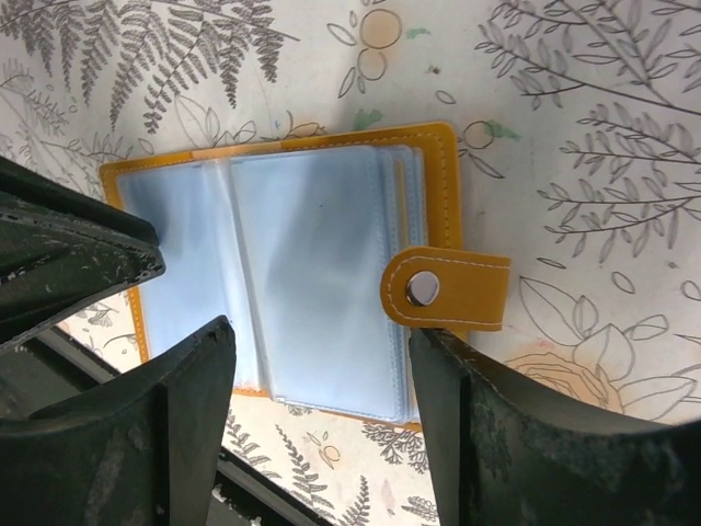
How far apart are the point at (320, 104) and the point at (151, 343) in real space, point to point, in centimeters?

13.8 cm.

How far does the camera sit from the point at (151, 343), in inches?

8.6 in.

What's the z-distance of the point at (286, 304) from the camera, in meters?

0.170 m.

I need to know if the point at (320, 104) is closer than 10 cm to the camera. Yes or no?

No.

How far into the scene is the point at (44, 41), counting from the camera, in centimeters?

20.1 cm.

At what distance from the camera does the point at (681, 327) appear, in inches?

5.2 in.

